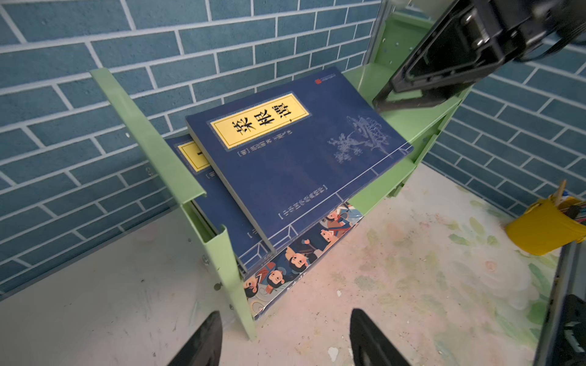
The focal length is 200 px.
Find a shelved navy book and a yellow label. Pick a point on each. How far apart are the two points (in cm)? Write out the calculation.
Shelved navy book: at (298, 144), depth ≈ 19.3 cm
Yellow label: at (263, 118), depth ≈ 19.6 cm
Gap in the image plane ≈ 4.0 cm
Depth gap = 19.6 − 19.3 = 0.3 cm
Distance = √(gap in the image plane² + depth gap²) = √(4.0² + 0.3²) = 4.0 cm
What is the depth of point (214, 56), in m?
0.405
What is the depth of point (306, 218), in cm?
16.0
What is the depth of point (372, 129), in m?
0.217
